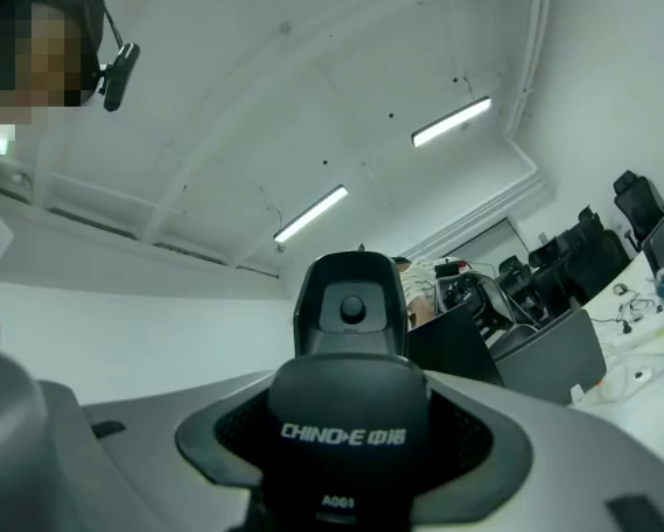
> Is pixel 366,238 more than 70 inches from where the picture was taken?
yes
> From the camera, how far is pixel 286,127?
2.147 meters
